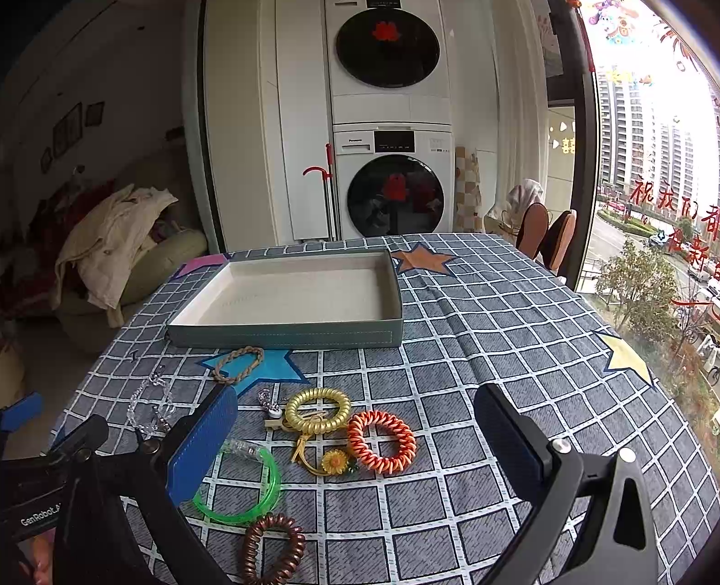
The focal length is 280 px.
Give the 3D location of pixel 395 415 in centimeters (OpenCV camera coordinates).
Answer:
(3.1, 10.3, 22.0)

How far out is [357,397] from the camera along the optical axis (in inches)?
9.45

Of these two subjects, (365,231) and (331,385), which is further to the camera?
(365,231)

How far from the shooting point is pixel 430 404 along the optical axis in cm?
22.5

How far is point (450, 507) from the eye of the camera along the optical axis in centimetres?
14.1

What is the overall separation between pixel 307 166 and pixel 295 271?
104.1cm

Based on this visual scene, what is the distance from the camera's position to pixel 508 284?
0.404 meters

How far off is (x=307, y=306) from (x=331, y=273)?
10.6 centimetres

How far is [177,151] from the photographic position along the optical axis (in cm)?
122.9

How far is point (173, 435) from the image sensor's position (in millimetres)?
63

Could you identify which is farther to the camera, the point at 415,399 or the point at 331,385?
the point at 331,385

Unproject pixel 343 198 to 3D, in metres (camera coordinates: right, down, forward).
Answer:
(-0.080, -0.473, 1.362)

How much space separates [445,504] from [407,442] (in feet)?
0.189

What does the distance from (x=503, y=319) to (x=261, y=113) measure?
1.122 meters

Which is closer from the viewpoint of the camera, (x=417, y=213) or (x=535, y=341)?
(x=535, y=341)

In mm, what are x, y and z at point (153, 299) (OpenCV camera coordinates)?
(-399, 8, 437)

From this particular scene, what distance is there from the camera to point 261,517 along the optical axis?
125 mm

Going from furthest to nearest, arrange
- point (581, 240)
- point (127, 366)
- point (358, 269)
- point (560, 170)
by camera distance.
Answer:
point (560, 170), point (581, 240), point (358, 269), point (127, 366)

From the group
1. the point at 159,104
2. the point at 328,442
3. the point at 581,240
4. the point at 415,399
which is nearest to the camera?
the point at 328,442

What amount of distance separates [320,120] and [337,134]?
12.5cm

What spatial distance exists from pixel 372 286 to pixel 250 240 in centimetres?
94.5

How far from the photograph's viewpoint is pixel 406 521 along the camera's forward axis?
136mm

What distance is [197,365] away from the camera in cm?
27.8
